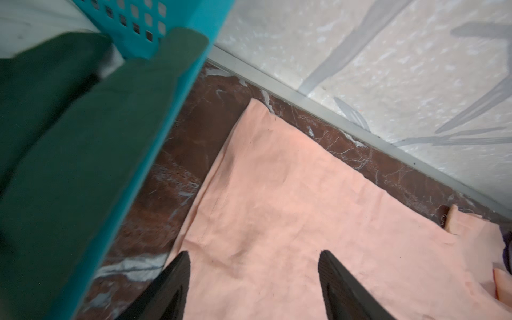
**Question:** lateral/vertical alignment correction for the teal basket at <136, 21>
1) 9.0 cm to the right, then 11.5 cm up
2) 9.0 cm to the left, then 11.5 cm up
3) 9.0 cm to the right, then 11.5 cm down
4) 9.0 cm to the left, then 11.5 cm down
**Answer:** 2)

**Question:** Tell me if the tool tip is pointed at the cloth at <283, 203> with no more than 3.7 cm of miss.
1) No
2) Yes
**Answer:** 1)

**Question:** How far ahead of the fingertips, along the gripper's axis, is the teal basket?
1) 5.7 cm
2) 10.9 cm
3) 3.0 cm
4) 1.5 cm
**Answer:** 2)

**Question:** What is the remaining forward travel for the fingers to reach the cloth at <283, 203>?
1) 2.4 cm
2) 3.8 cm
3) 9.5 cm
4) 6.0 cm
**Answer:** 3)

